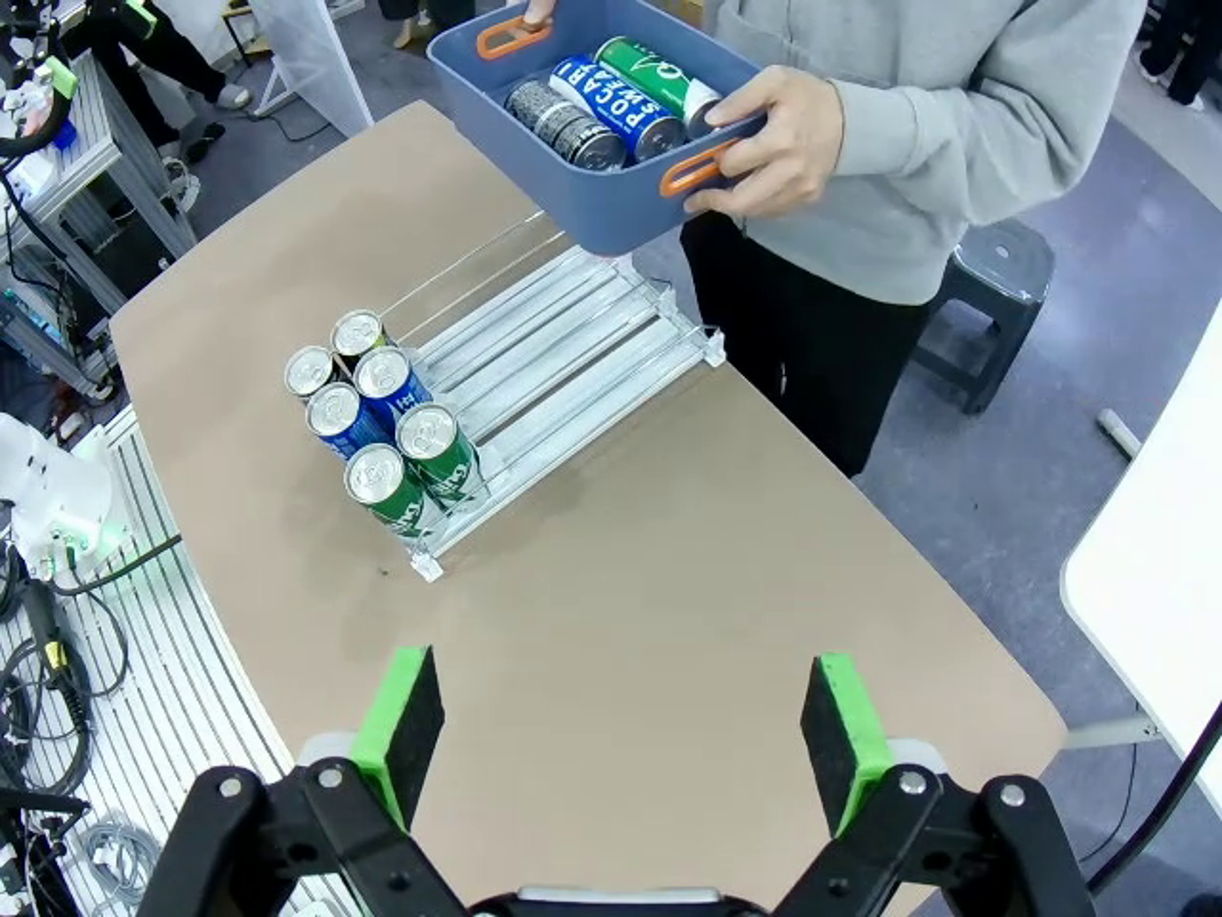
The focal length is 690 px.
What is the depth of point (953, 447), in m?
1.60
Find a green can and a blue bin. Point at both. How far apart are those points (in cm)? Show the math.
Green can: pixel (379, 478), depth: about 53.0 cm
Blue bin: pixel (608, 211), depth: about 45.0 cm
Gap in the image plane: about 26.1 cm
Depth gap = 53.0 - 45.0 = 8.0 cm
Straight-line distance = sqrt(gap in the image plane^2 + depth gap^2) = sqrt(26.1^2 + 8.0^2) = 27.3 cm
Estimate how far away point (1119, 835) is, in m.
1.17
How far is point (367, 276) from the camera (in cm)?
79.6
